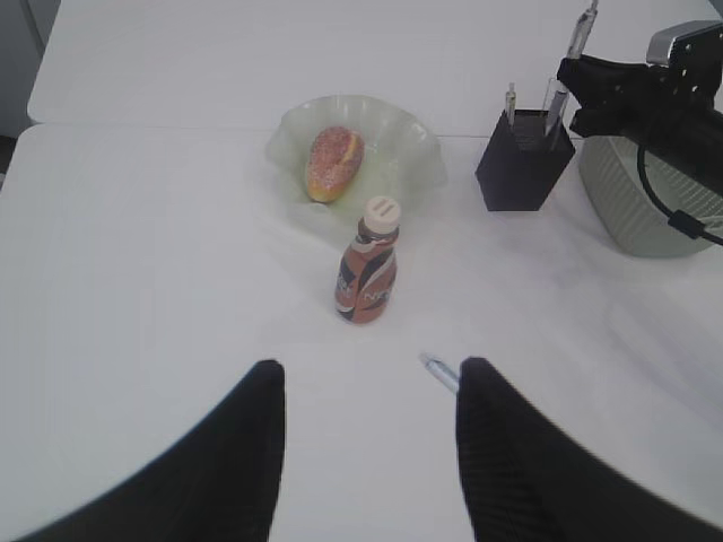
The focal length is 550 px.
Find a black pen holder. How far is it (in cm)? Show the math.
Location: (523, 163)
Opposite edges: (503, 210), (545, 117)
Apparent size = √((545 − 503)² + (210 − 117)²) = 102 px
Physical size ≈ 12.2 cm
Distance from the camera = focal length × physical size ÷ apparent size = 550 × 12.2 ÷ 102 = 65.8 cm
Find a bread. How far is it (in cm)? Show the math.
Location: (337, 149)
Opposite edges: (314, 200), (349, 130)
Apparent size = √((349 − 314)² + (200 − 130)²) = 78 px
Physical size ≈ 9.6 cm
Distance from the camera = focal length × physical size ÷ apparent size = 550 × 9.6 ÷ 78 = 67.7 cm
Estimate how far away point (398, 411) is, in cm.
54.8
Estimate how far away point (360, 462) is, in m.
0.516
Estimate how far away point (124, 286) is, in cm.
58.9
